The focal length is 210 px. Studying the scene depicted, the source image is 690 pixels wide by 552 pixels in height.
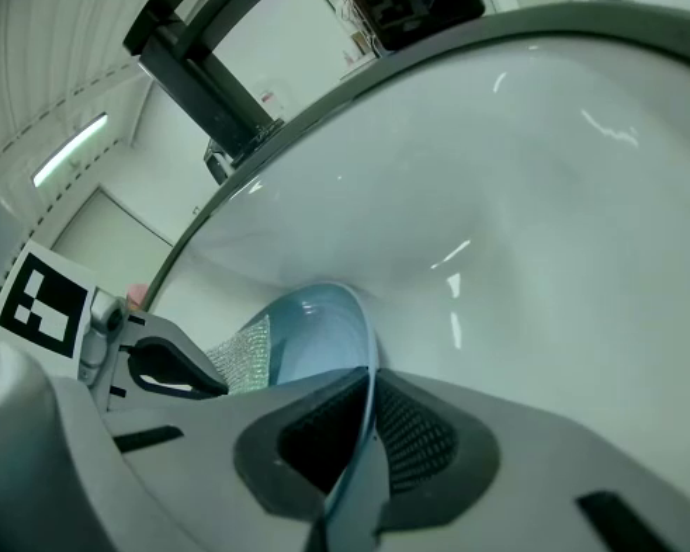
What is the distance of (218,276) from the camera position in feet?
0.88

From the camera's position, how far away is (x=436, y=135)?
9.4 centimetres

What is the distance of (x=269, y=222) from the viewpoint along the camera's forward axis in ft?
0.61

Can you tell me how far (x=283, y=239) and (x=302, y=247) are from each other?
0.069 feet

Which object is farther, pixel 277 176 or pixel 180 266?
pixel 180 266

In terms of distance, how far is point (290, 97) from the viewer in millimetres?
2075

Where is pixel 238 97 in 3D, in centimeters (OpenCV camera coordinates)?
(-9.6, -15.0, 14.0)

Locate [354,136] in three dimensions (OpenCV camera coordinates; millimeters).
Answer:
(4, -85, 115)

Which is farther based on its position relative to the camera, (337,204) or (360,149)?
(337,204)

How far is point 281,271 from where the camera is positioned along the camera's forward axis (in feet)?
0.74

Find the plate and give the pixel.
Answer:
(321, 334)

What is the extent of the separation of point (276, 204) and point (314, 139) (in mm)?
66

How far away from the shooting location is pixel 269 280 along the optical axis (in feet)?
0.80

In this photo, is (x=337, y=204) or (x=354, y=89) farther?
(x=337, y=204)

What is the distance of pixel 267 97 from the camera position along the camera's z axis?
6.632 ft

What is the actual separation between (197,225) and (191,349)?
0.483 feet

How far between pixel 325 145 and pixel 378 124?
1.50 inches

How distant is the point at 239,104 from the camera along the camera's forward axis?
0.469ft
